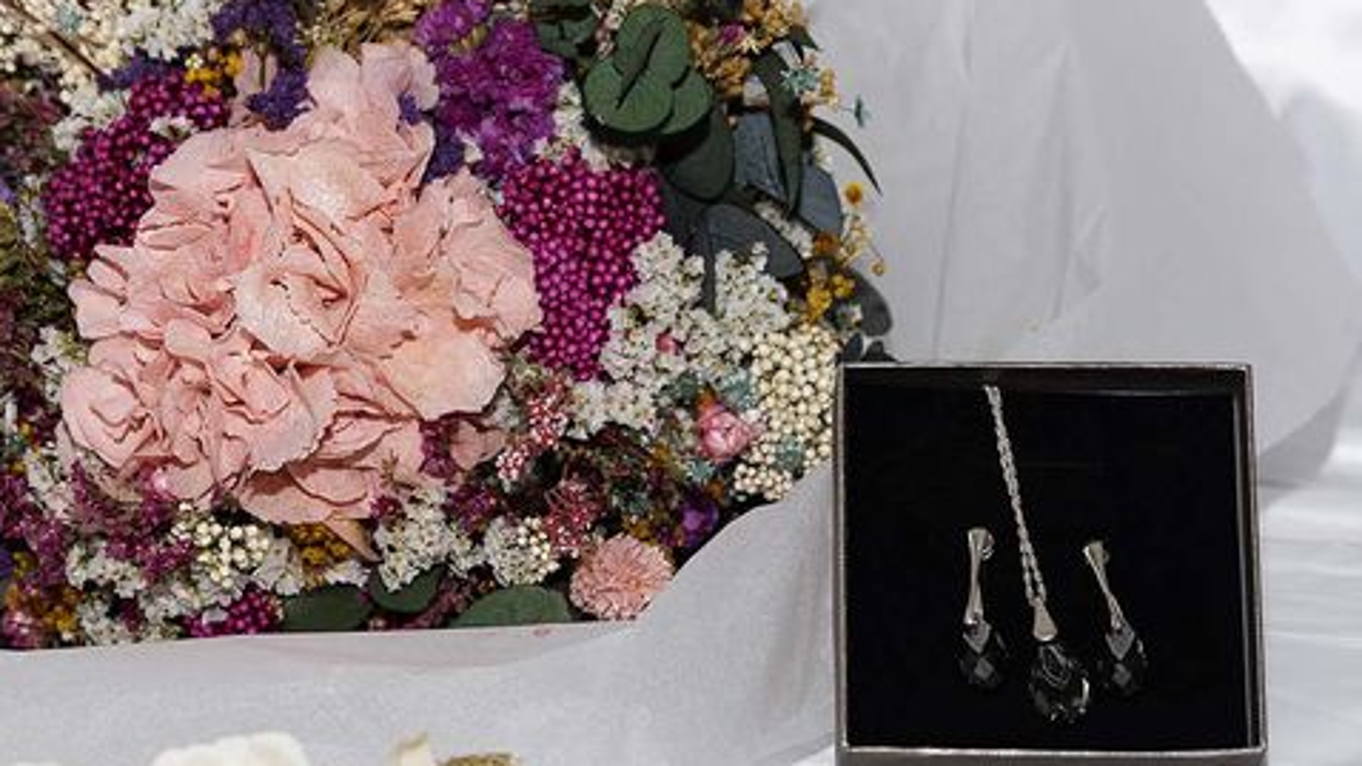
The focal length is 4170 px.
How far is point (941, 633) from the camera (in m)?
0.89
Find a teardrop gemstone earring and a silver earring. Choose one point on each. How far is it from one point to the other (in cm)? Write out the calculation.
Teardrop gemstone earring: pixel (975, 622), depth ≈ 88.6 cm
Silver earring: pixel (1118, 633), depth ≈ 88.9 cm
Offset in the image plane ≈ 3.1 cm
Depth offset = 88.9 - 88.6 = 0.3 cm
Straight-line distance = √(offset in the image plane² + depth offset²) = √(3.1² + 0.3²) = 3.1 cm
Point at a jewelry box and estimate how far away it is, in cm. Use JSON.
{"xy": [1049, 579], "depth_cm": 89.5}
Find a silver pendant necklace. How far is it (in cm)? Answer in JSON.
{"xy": [1049, 653], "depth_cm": 88.5}
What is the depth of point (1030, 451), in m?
0.90
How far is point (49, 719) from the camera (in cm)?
87.7
